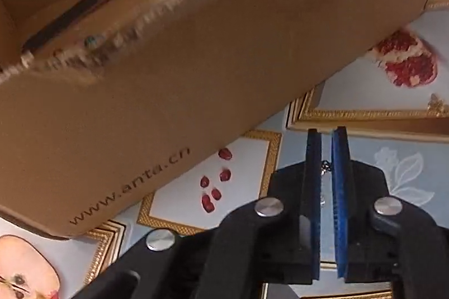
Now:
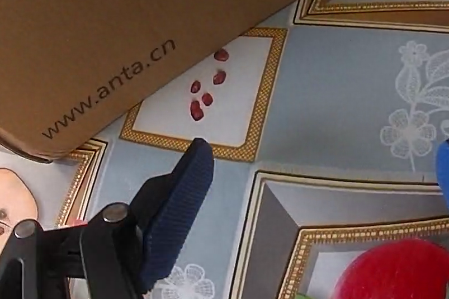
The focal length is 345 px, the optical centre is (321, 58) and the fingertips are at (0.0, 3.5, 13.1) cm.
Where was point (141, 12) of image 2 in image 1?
[168, 131]
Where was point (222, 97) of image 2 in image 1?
[229, 192]
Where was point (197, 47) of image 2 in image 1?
[205, 149]
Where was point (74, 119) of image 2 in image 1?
[98, 209]
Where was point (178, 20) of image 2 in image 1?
[194, 132]
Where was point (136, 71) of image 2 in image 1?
[156, 171]
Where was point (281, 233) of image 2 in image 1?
out of view
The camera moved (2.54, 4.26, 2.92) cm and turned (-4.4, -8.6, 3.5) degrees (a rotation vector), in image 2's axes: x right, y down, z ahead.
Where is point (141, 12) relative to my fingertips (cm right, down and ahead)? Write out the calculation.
In image 1: (168, 131)
Lens distortion: too large to triangulate
Depth ≈ 11.9 cm
Right of the camera ≈ -6.9 cm
Down from the camera ≈ -1.8 cm
Offset = (right, down, depth) − fingertips = (-6.9, -1.8, 11.9) − (0.0, 3.5, 13.1) = (-6.9, -5.3, -1.2) cm
Would closing now pinch that exact spot? no
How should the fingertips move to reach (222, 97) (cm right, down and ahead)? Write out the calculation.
In image 1: (229, 192)
Lens distortion: noticeable, but triangulation still works here
With the camera's turn undone = (229, 192) rotated by (4.4, 8.6, -3.5) degrees = (291, 163)
Disparity in x = 291 − 222 = 69 px
Pixels from centre = 291 − 321 = -30 px
Depth = (focal length × move right − pixels from centre × move ahead) ÷ disparity = (345 × 2.54 − (-30) × 2.92) ÷ 69 = (876.3 − (-87.6)) ÷ 69 = 963.9 ÷ 69 = 14.0 cm
Right of the camera = (x − centre x) × depth ÷ focal length = (222 − 321) × 14.0 ÷ 345 = -4.0 cm
Down from the camera = (y − centre y) × depth ÷ focal length = (97 − 58) × 14.0 ÷ 345 = 1.6 cm
Offset = (right, down, depth) − fingertips = (-4.0, 1.6, 14.0) − (0.0, 3.5, 13.1) = (-4.0, -1.9, 0.9) cm
Would closing now pinch that exact spot? maybe
